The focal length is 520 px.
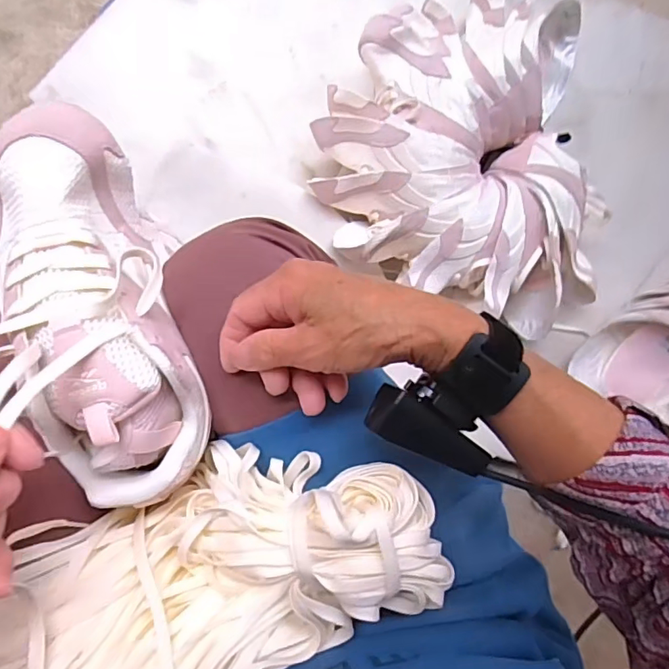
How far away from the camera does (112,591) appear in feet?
1.054

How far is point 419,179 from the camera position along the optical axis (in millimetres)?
652

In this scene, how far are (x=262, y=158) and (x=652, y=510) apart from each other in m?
0.697

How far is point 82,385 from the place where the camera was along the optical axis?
0.291 m

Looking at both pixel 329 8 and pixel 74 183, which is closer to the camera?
pixel 74 183

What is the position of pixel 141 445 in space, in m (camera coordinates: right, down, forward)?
(-0.117, 0.068, 0.318)

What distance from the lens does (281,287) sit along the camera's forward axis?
0.286 m

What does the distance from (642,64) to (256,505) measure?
0.984m

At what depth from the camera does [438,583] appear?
11.84 inches

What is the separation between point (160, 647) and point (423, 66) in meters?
0.667

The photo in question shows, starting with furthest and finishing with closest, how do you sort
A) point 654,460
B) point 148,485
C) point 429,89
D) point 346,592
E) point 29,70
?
point 29,70 > point 429,89 > point 148,485 > point 346,592 > point 654,460

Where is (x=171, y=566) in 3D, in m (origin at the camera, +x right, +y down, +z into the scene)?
(-0.105, 0.149, 0.336)

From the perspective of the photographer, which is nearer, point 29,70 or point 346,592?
point 346,592

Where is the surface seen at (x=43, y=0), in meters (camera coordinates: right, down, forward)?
(-0.453, -0.518, 0.816)

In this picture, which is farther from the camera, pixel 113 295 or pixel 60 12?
pixel 60 12

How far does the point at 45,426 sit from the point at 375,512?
0.649ft

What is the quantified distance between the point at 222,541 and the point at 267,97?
27.41 inches

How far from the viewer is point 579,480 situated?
26.6 cm

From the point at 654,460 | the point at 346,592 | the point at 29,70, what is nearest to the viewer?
the point at 654,460

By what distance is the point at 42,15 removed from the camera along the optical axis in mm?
813

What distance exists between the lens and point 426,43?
25.82 inches

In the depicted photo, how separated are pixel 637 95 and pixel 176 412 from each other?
94.7 centimetres

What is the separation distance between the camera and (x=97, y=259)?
1.017 feet
